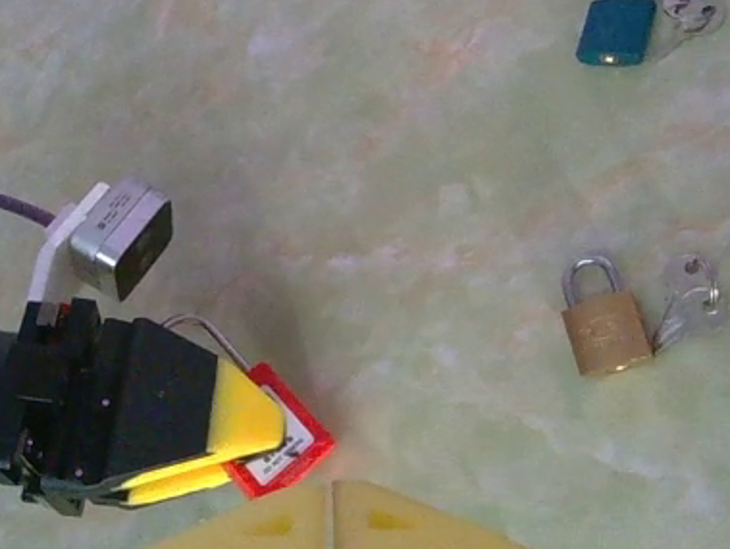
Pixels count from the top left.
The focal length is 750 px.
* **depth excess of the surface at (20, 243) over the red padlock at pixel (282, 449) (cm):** 18.6
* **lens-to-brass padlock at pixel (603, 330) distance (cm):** 26.1
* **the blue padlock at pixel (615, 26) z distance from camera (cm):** 28.9
